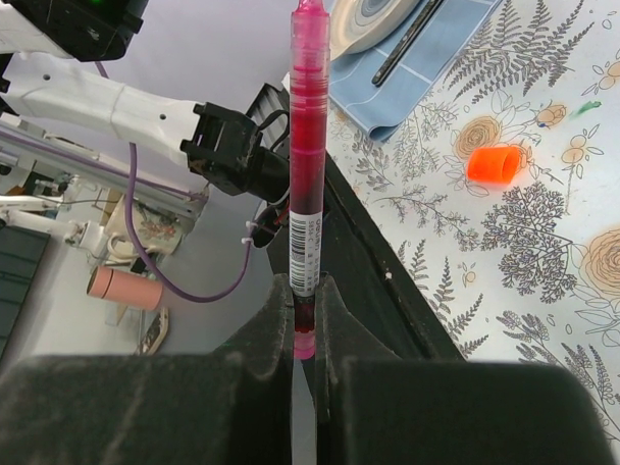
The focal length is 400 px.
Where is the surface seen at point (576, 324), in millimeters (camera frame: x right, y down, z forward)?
(149, 51, 220)

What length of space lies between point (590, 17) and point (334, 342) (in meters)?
0.325

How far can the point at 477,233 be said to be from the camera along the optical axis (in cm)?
29.1

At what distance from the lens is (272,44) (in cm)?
71.6

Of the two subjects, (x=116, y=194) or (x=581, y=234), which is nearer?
(x=581, y=234)

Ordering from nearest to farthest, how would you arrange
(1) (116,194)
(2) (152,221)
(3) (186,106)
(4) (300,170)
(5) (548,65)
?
1. (4) (300,170)
2. (5) (548,65)
3. (3) (186,106)
4. (2) (152,221)
5. (1) (116,194)

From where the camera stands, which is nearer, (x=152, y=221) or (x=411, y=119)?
(x=411, y=119)

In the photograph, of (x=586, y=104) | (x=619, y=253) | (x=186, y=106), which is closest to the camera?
(x=619, y=253)

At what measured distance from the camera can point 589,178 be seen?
0.794 feet

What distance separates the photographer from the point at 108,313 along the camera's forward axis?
2601 mm

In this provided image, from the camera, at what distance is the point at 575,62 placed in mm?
276

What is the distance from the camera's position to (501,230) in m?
0.277

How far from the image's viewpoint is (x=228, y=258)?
62.9cm

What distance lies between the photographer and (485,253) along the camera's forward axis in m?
0.280

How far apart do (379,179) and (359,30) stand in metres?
0.242

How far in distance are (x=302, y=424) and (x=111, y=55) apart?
1.108ft

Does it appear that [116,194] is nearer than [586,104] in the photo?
No

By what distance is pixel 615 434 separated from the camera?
19.1 centimetres

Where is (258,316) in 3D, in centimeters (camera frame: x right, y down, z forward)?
(-1.3, 2.2, 10.3)

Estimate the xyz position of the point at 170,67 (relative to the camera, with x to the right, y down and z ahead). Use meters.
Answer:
(-0.242, -0.287, 0.694)

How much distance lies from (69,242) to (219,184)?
41.96 inches

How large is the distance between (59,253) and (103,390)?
320.3 centimetres

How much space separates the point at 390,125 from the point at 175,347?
508 mm
